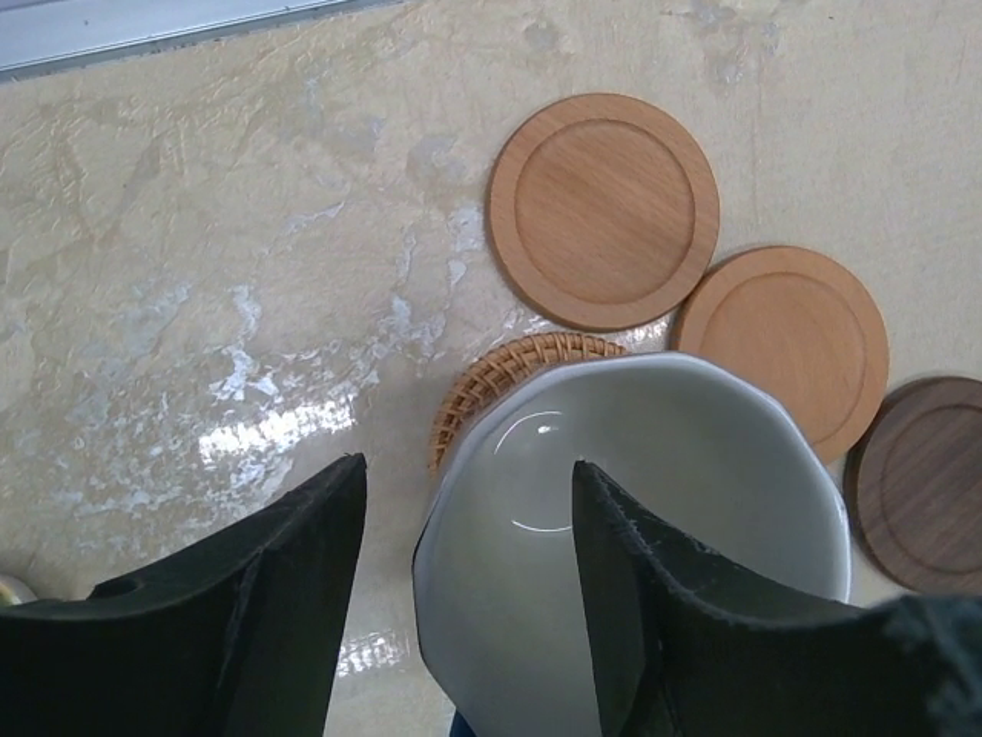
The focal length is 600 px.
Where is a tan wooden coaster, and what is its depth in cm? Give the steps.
Pixel: (602, 198)
Edges: (566, 101), (640, 322)
Size in pixels = √((640 - 566)² + (322 - 101)²) = 233 px
Real size ≈ 8.8 cm
Depth = focal length × real size / size in pixels = 600 × 8.8 / 233 = 22.7 cm
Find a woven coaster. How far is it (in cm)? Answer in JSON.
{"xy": [513, 361], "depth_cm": 22.4}
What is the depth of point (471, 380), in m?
0.223
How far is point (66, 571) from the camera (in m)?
0.212
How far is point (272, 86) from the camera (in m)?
0.219
